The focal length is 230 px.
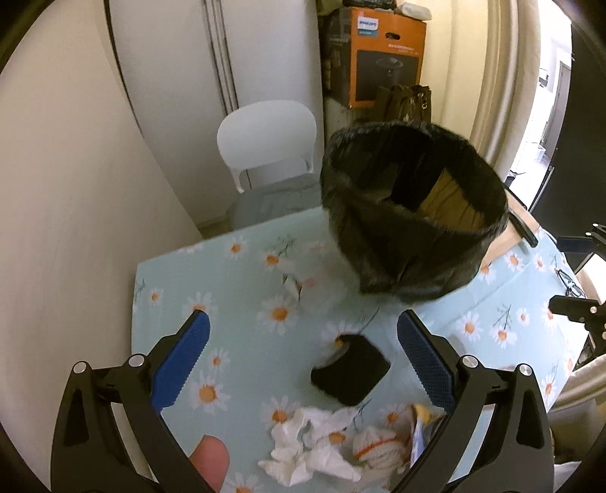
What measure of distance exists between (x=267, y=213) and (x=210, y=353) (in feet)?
2.139

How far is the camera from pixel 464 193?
299 millimetres

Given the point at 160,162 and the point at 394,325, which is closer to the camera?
the point at 394,325

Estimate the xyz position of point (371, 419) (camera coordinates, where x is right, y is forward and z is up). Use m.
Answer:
(0.087, 0.224, -0.216)

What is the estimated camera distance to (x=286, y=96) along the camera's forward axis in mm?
1060

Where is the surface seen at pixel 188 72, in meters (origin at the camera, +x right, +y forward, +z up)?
(-0.545, 0.781, 0.830)

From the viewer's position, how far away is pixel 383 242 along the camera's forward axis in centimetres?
19.7

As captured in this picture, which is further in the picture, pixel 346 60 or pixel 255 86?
pixel 255 86

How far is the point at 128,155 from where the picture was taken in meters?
0.502

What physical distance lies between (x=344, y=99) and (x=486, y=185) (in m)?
0.960

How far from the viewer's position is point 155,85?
752 millimetres

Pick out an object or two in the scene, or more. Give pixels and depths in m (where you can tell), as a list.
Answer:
- bench [235, 273]: 0.381 m
- crumpled tissues [314, 449]

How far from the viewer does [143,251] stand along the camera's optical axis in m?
0.496

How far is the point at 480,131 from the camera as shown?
67.3 cm

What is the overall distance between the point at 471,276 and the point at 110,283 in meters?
0.570

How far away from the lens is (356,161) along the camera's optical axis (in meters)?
0.341

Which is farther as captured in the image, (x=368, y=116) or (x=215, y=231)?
(x=215, y=231)

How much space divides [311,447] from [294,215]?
0.397 m
